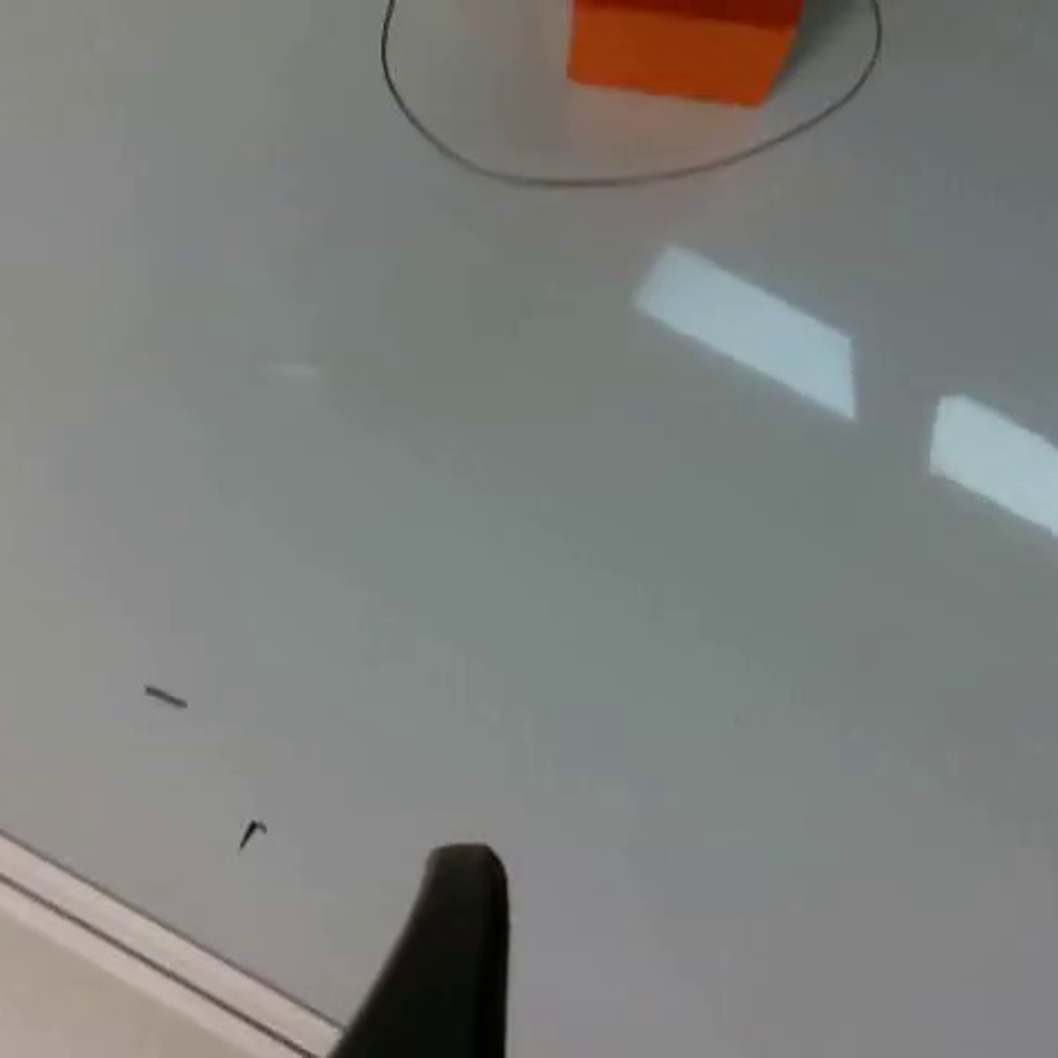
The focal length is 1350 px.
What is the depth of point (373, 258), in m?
0.365
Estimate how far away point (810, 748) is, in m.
0.348
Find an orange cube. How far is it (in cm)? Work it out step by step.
Pixel: (682, 45)
Opposite edges: (569, 54), (787, 54)
Apparent size = 787 − 569 = 218 px
Actual size ≈ 5.5 cm
Distance = focal length × actual size ÷ apparent size = 1350 × 5.5 ÷ 218 = 34.1 cm
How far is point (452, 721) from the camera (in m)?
0.357
